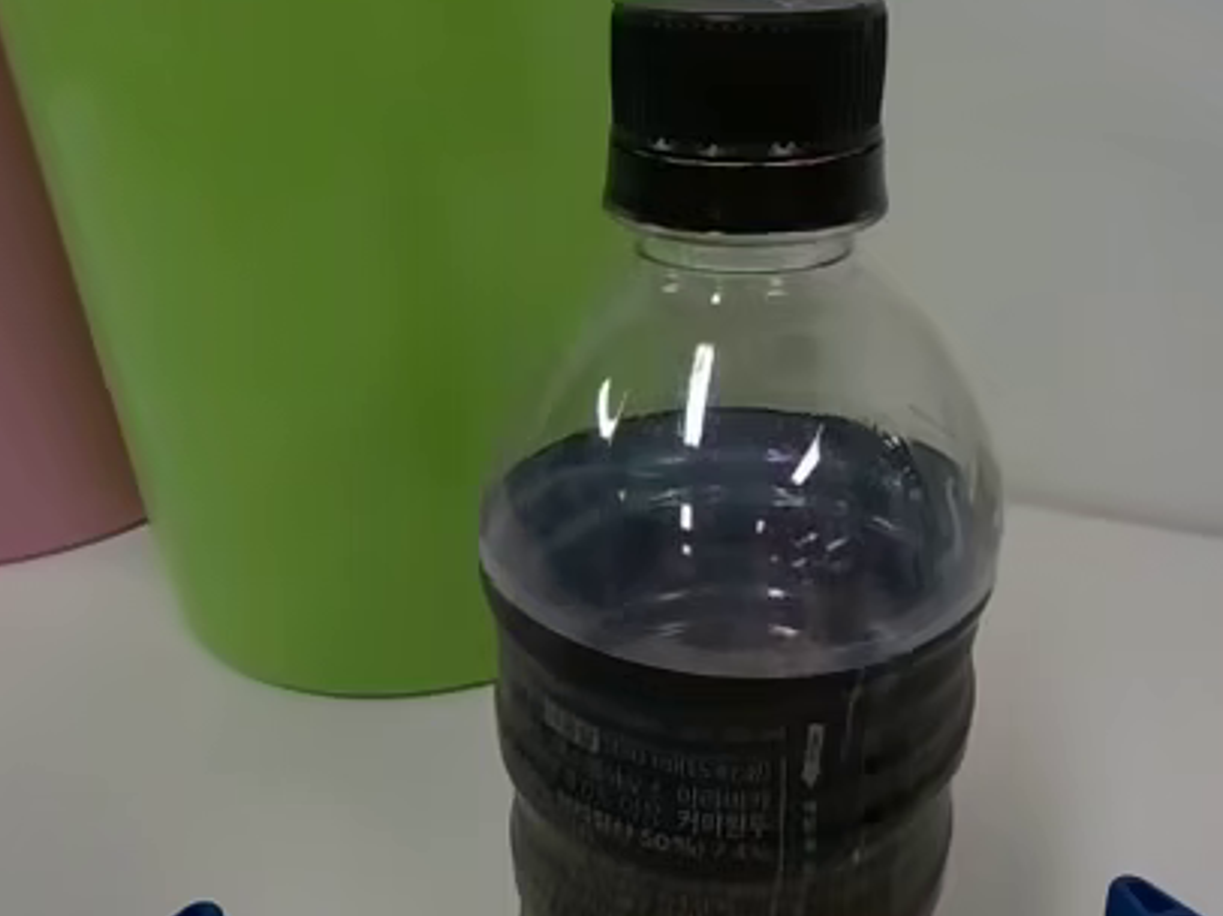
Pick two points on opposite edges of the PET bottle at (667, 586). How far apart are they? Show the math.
Physical span ≈ 6.2 cm
Endpoints: (480, 555), (974, 638)
Span in the image = sqrt((974 - 480)^2 + (638 - 555)^2) = 501 px
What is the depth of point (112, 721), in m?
0.308
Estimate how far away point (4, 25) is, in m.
0.250
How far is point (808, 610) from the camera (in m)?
0.132
